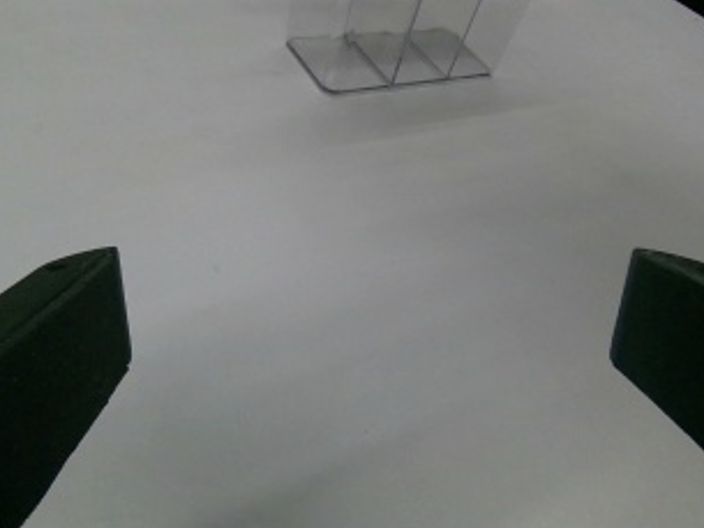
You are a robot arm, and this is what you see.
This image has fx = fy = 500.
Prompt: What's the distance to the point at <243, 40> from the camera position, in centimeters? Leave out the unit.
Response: 29.0

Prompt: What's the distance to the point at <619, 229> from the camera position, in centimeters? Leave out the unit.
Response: 25.9

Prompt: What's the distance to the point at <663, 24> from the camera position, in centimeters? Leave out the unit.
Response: 47.3

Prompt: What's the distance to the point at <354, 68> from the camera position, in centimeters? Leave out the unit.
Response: 27.0

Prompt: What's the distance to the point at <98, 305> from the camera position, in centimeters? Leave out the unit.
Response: 8.0

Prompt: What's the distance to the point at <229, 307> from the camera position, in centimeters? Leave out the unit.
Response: 17.8

